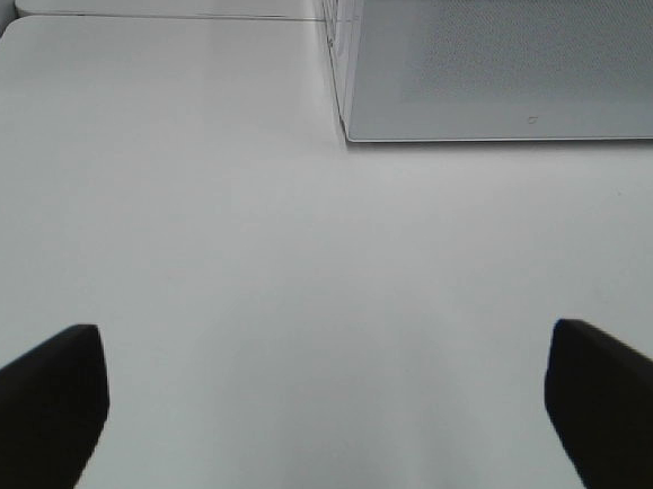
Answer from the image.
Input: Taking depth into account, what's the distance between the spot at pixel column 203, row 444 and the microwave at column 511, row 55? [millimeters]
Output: 386 millimeters.
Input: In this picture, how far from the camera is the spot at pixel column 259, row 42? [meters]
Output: 0.646 meters.
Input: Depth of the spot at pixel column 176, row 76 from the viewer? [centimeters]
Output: 59.4 centimeters.
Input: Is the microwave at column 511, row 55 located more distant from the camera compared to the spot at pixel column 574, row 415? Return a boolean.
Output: True
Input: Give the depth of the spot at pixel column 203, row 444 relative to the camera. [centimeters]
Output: 35.0 centimeters.
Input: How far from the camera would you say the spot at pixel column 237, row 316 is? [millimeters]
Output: 410 millimeters.
